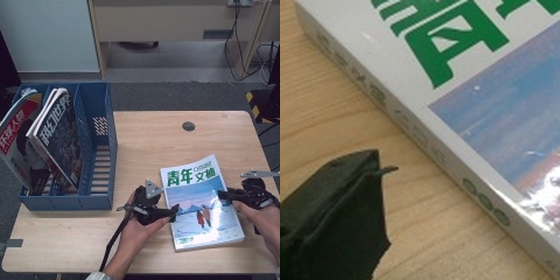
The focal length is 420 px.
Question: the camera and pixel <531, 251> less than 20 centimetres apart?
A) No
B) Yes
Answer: B

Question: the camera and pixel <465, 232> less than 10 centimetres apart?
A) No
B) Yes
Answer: A

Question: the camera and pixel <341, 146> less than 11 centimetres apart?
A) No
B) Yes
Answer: A

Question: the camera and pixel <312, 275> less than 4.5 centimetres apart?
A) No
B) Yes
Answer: A

